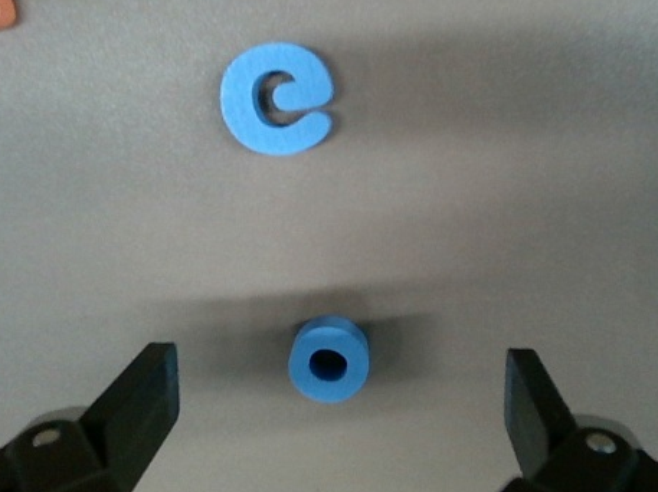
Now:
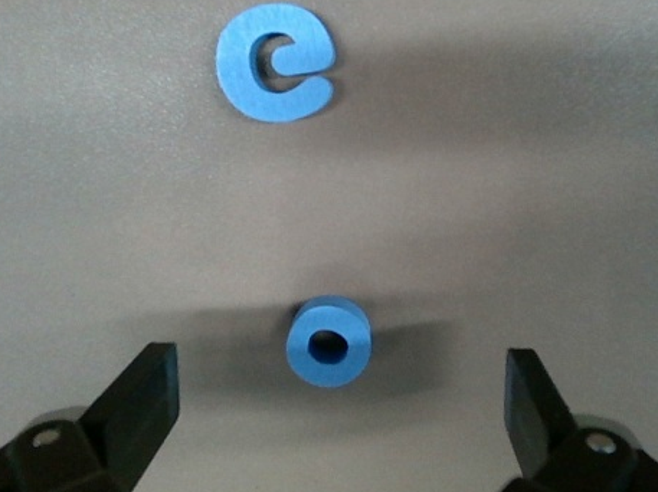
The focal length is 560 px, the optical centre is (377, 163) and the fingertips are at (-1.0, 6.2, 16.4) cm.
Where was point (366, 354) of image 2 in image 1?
[364, 370]
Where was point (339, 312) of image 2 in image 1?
[338, 333]
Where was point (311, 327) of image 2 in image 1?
[312, 346]
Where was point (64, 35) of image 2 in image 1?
[74, 71]
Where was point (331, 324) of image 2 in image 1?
[331, 344]
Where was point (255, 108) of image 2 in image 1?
[258, 142]
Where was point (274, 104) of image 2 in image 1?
[275, 137]
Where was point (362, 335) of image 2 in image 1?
[360, 354]
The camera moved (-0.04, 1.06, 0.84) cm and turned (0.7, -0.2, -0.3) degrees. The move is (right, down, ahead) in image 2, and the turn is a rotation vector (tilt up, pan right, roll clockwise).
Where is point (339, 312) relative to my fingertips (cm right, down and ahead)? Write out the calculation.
Same point in image 1: (338, 333)
Lens distortion: small
Without the rotation = (338, 333) rotated by (-0.7, 0.2, 0.3) degrees = (339, 340)
Parallax in y = 340 - 312 = 28 px
Pixels from centre = 340 - 163 = 177 px
Depth = (focal length × move down - pixels from centre × move ahead) / parallax = (560 × 1.06 - 177 × 0.84) / 28 = (593.6 - 148.68) / 28 = 444.92 / 28 = 15.9 cm
Right of the camera = (x - centre x) × depth / focal length = (339 - 377) × 15.9 / 560 = -1.1 cm
Down from the camera = (y - centre y) × depth / focal length = (312 - 163) × 15.9 / 560 = 4.2 cm
From the fingertips = (right, down, depth) - fingertips = (-1.1, 4.2, 15.9) - (-1.0, 6.2, 16.4) = (-0.1, -2.0, -0.5) cm
Would closing now pinch that exact spot? no
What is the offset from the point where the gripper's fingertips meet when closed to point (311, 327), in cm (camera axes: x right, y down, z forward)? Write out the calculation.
Same point in image 1: (312, 346)
Lens distortion: small
Without the rotation = (312, 346) rotated by (-0.7, 0.2, 0.3) degrees = (313, 353)
Parallax in y = 353 - 327 = 26 px
Pixels from centre = 353 - 163 = 190 px
Depth = (focal length × move down - pixels from centre × move ahead) / parallax = (560 × 1.06 - 190 × 0.84) / 26 = (593.6 - 159.6) / 26 = 434 / 26 = 16.7 cm
Right of the camera = (x - centre x) × depth / focal length = (311 - 377) × 16.7 / 560 = -2.0 cm
Down from the camera = (y - centre y) × depth / focal length = (327 - 163) × 16.7 / 560 = 4.9 cm
From the fingertips = (right, down, depth) - fingertips = (-2.0, 4.9, 16.7) - (-1.0, 6.2, 16.4) = (-1.0, -1.3, 0.3) cm
Would closing now pinch that exact spot? maybe
